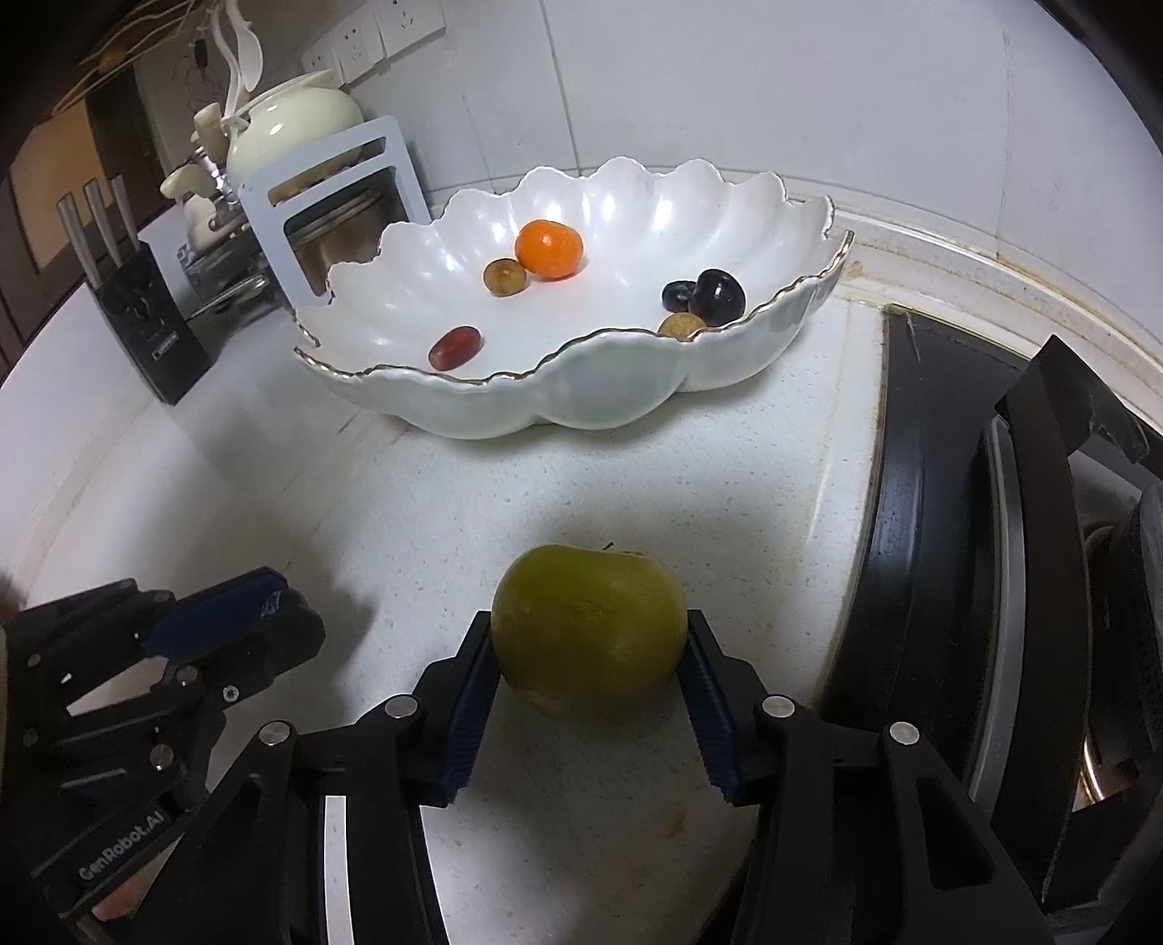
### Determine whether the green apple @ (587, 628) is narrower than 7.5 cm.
Yes

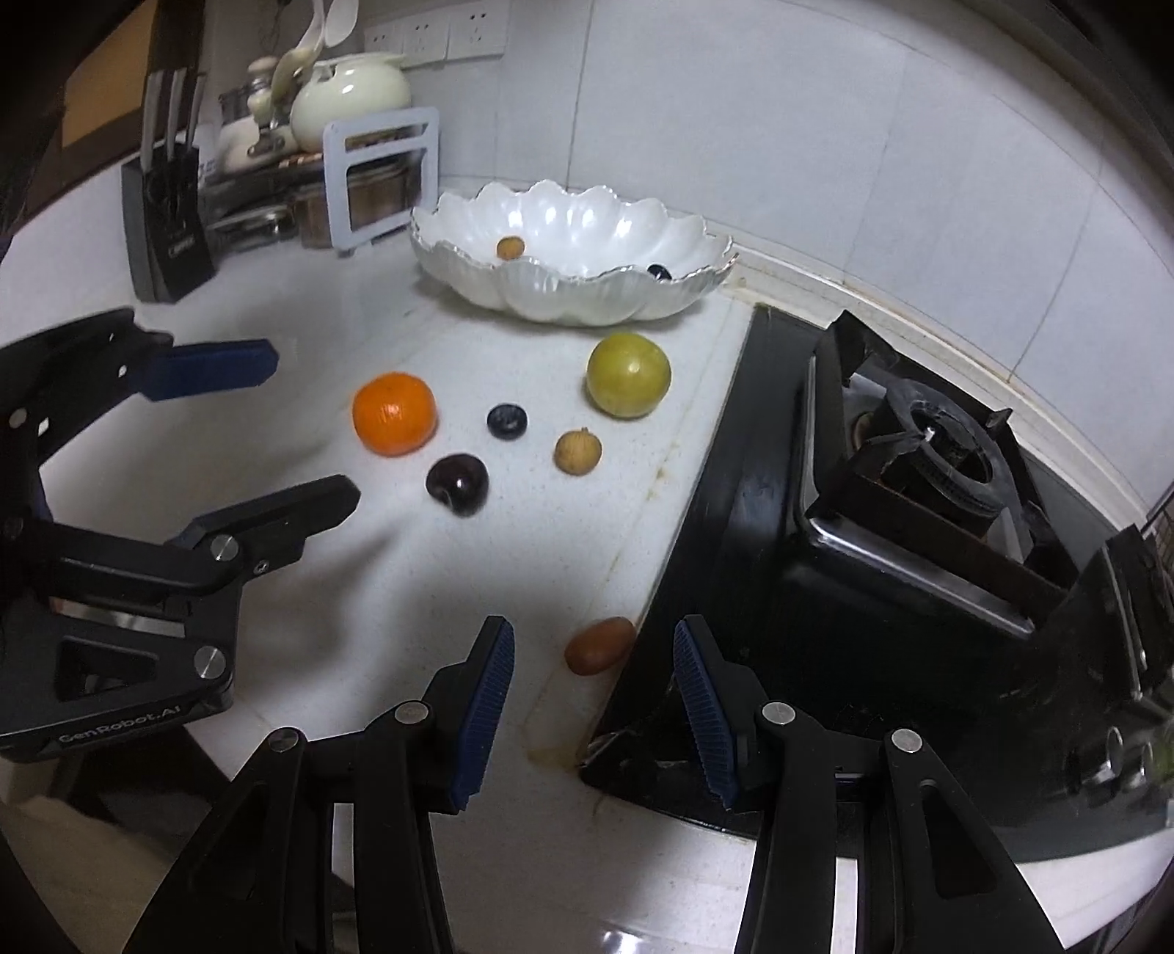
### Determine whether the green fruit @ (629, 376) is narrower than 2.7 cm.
No

